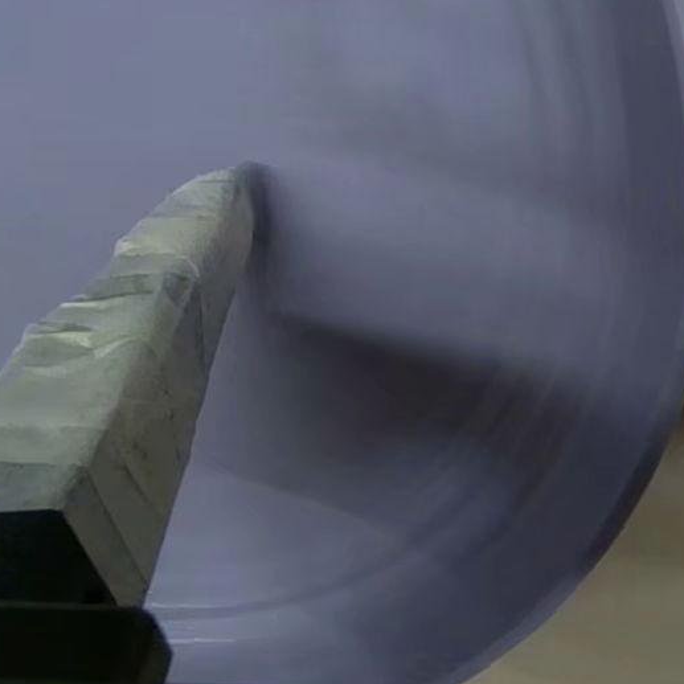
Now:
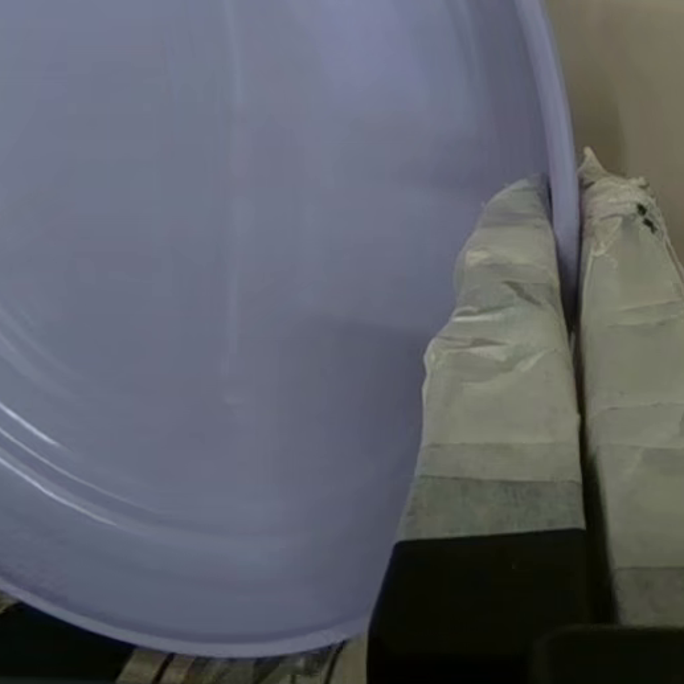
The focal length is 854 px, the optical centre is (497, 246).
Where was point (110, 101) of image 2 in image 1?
out of view
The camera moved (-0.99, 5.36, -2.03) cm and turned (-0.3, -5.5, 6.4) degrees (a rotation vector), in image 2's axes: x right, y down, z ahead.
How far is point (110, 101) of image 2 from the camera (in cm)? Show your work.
Same point in image 1: out of view, so can't triangulate
Depth ≈ 18.0 cm
